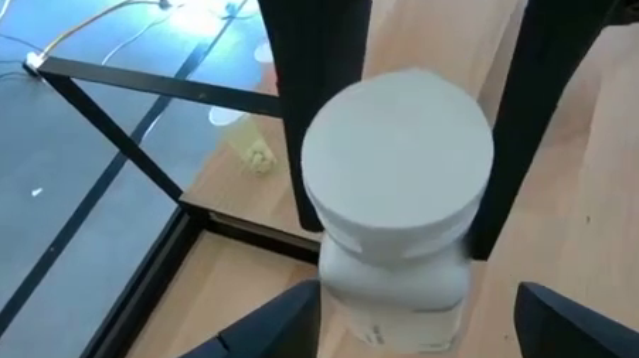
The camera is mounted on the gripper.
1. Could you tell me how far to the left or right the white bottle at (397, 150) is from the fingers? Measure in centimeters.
0.6 cm left, roughly.
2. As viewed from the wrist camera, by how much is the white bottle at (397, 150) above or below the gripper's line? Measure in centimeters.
Offset is 3.8 cm up.
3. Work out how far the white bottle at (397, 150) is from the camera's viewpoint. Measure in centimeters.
The camera is 9.5 cm from the white bottle at (397, 150).
